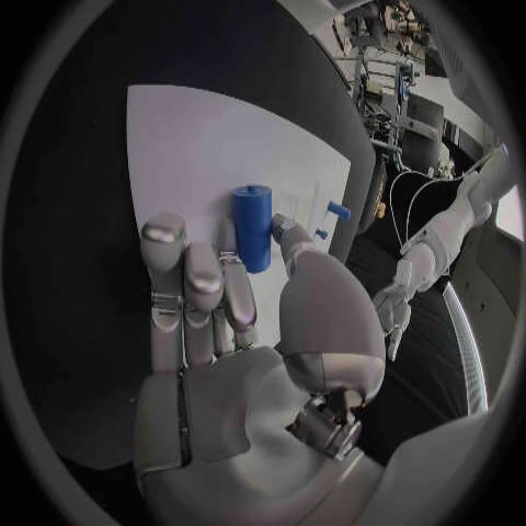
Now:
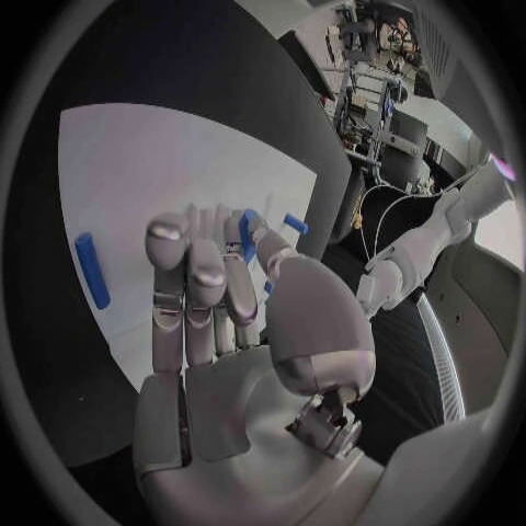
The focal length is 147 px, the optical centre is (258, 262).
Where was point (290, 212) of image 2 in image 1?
[332, 199]
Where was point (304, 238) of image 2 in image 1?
[340, 226]
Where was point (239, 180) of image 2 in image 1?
[294, 166]
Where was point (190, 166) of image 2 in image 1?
[255, 149]
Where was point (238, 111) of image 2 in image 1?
[291, 101]
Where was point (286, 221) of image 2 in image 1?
[330, 209]
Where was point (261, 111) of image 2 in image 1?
[307, 101]
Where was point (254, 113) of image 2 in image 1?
[303, 103]
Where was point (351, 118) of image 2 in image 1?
[368, 106]
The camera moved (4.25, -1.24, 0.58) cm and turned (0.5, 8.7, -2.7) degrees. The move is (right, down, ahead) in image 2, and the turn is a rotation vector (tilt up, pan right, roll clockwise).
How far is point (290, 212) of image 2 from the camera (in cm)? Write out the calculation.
Same point in image 1: (332, 199)
Lens distortion: too large to triangulate
Depth by eye ≈ 26.4 cm
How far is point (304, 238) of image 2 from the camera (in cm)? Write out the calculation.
Same point in image 1: (340, 226)
Lens distortion: too large to triangulate
Depth by eye ≈ 39.3 cm
